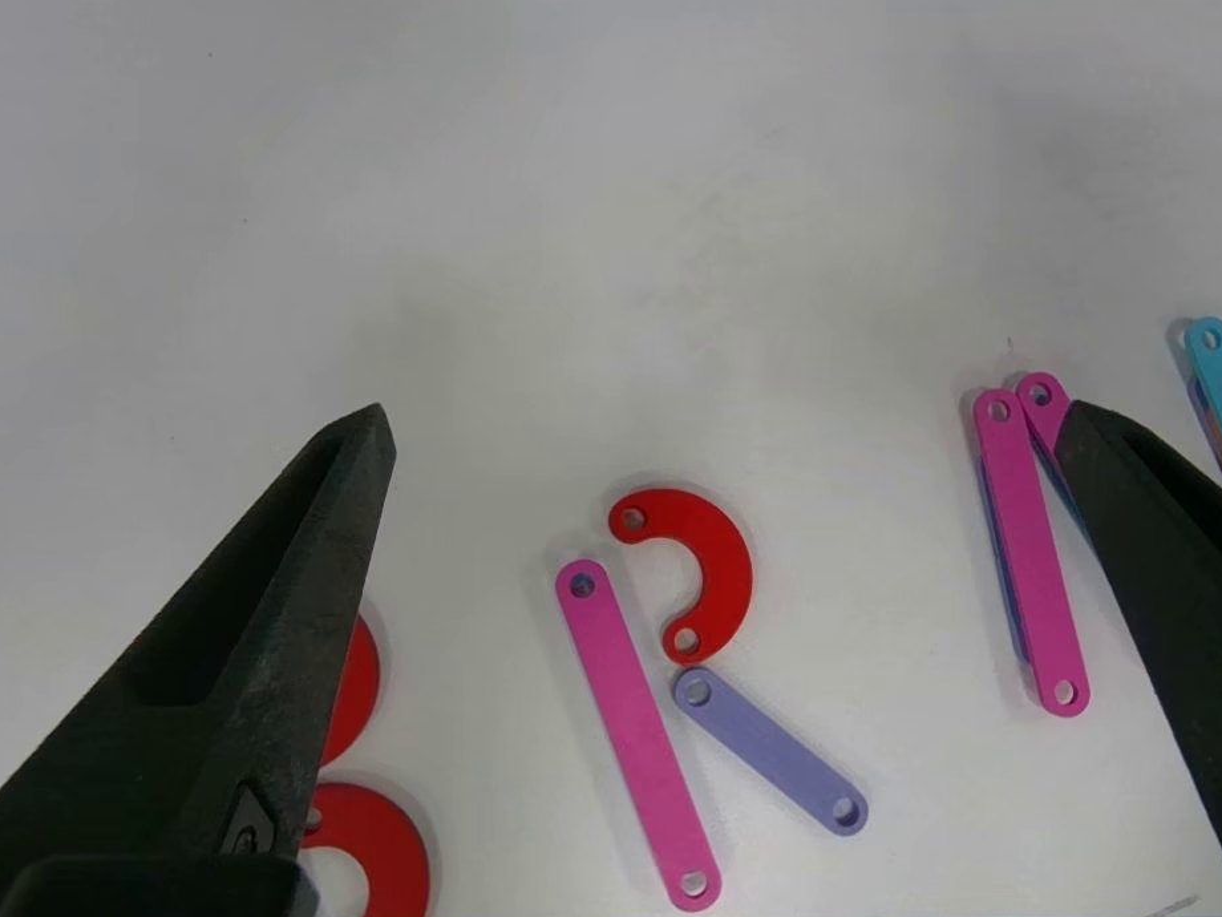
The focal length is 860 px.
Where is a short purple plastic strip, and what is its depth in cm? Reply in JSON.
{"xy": [705, 697], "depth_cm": 32.2}
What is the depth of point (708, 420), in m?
0.342
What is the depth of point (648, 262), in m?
0.351
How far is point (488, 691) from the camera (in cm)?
31.7
